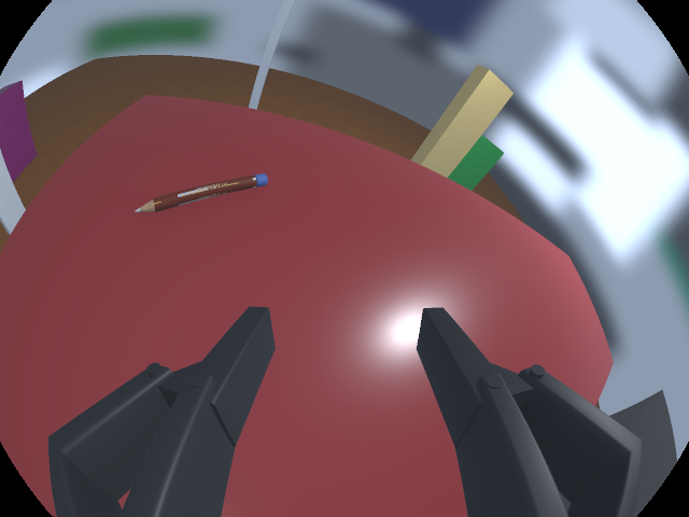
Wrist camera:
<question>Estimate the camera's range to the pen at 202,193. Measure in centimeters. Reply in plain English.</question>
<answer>Roughly 15.3 centimeters from the viewpoint.</answer>
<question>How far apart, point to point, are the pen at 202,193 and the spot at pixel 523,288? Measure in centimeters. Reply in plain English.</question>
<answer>Looks like 42.0 centimeters.</answer>
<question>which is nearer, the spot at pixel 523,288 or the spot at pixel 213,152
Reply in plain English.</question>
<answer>The spot at pixel 213,152 is closer.</answer>
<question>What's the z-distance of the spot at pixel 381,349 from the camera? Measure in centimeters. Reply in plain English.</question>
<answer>The camera is 15.1 centimeters from the spot at pixel 381,349.</answer>
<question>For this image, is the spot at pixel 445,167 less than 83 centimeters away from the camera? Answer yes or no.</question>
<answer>No</answer>
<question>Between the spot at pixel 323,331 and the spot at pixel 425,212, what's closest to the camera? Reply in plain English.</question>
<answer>I'd say the spot at pixel 323,331.</answer>
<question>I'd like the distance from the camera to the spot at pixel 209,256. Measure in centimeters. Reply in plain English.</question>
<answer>It's 13.8 centimeters away.</answer>
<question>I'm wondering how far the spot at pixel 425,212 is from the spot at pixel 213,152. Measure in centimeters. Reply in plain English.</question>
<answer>Approximately 24.8 centimeters.</answer>
